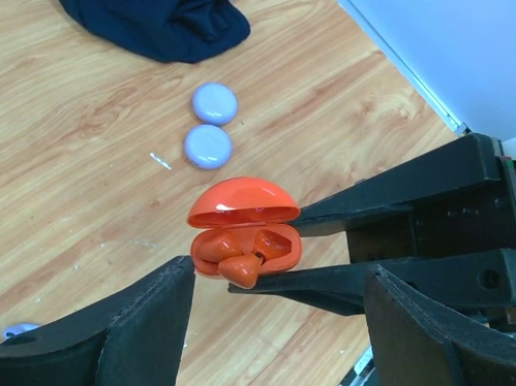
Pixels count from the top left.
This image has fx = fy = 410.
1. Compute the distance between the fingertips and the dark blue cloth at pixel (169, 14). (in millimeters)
359 millimetres
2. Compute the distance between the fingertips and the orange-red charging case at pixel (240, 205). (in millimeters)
30 millimetres
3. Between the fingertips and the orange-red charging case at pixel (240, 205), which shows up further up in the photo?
the orange-red charging case at pixel (240, 205)
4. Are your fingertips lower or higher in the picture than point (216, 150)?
lower
